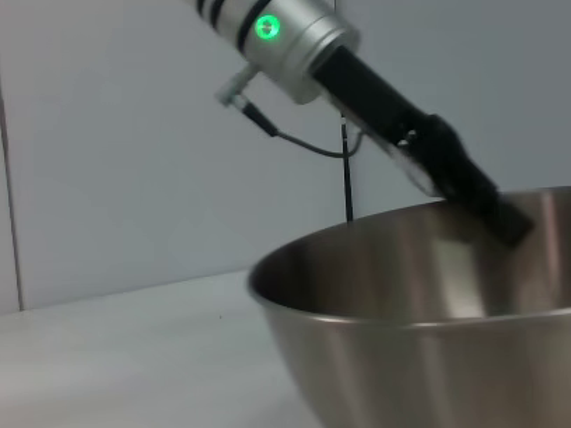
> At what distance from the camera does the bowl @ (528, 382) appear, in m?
The camera is 0.276 m from the bowl @ (528, 382).
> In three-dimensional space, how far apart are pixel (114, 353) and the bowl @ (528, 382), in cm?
45.5 cm or so.
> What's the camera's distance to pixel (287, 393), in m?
I'd say 0.543 m.
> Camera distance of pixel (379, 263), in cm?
It's roughly 48.3 cm from the lens.
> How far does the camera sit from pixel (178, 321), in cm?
Somewhere near 76.4 cm.
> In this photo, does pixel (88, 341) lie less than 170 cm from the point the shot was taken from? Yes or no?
yes
